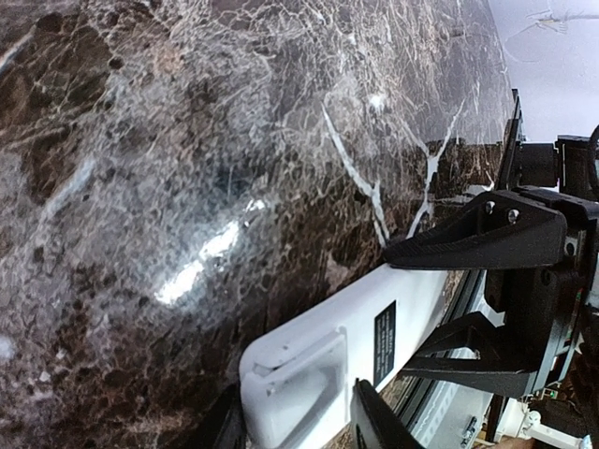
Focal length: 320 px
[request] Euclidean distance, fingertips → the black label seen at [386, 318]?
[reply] 1.8in
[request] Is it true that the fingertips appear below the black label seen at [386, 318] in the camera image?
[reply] yes
